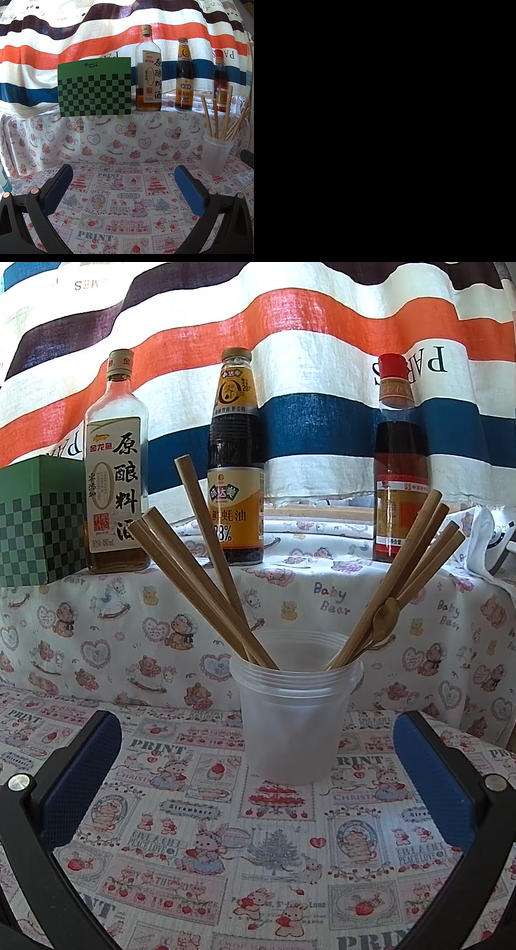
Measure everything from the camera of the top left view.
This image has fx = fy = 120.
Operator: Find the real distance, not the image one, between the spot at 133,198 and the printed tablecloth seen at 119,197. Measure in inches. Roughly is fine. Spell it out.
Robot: one inch
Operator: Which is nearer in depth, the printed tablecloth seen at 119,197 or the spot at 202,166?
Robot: the printed tablecloth seen at 119,197
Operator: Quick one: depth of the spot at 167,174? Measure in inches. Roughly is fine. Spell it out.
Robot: eleven inches
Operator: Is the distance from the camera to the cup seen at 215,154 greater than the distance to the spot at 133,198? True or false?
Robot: true
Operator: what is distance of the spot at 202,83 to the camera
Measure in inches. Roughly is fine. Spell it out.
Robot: twelve inches
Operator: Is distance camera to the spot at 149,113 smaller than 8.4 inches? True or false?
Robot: false
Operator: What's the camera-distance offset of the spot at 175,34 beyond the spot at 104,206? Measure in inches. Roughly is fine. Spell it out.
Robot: five inches
